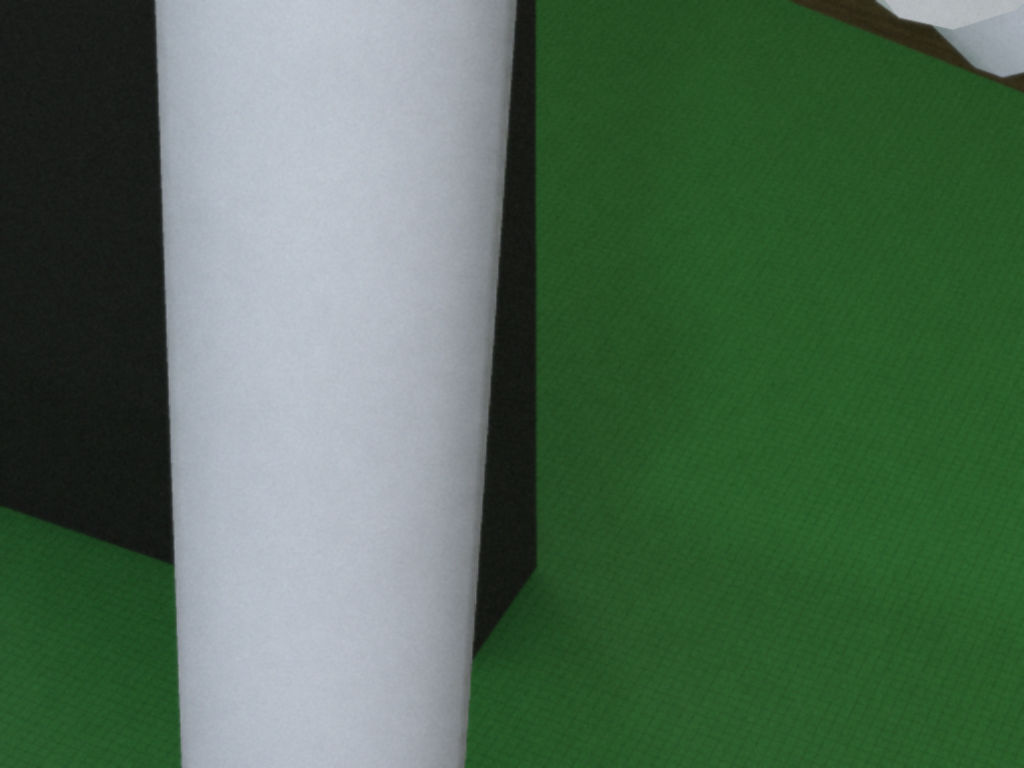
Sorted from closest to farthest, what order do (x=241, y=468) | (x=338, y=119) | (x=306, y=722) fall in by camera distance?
(x=338, y=119) → (x=241, y=468) → (x=306, y=722)

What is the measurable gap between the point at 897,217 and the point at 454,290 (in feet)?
8.353

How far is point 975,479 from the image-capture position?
2508 millimetres

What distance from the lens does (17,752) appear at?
2206 mm

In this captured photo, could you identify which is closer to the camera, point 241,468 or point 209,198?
point 209,198

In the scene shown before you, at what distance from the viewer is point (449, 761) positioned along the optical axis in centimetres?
49.5

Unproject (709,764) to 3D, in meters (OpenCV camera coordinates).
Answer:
(0.187, 0.361, 2.187)

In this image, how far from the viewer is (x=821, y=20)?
3298 mm

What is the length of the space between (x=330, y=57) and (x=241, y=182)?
0.031 metres

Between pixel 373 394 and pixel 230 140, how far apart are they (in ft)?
0.183

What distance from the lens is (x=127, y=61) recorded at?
201.9cm

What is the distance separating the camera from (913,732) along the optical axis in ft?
7.273

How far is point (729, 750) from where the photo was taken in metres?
2.201

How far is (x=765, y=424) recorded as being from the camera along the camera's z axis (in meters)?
2.585

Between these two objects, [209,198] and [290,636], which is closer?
[209,198]

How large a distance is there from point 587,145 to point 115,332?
0.980 meters

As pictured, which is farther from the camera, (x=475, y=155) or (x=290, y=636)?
(x=290, y=636)

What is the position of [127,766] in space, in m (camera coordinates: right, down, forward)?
(-0.366, 0.364, 2.191)

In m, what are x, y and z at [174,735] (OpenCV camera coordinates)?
(-0.325, 0.339, 2.222)

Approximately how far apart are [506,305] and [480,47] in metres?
1.727

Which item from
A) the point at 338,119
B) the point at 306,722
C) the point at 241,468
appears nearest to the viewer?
the point at 338,119

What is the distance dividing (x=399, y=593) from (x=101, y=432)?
1.922m

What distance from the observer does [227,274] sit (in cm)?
40.6
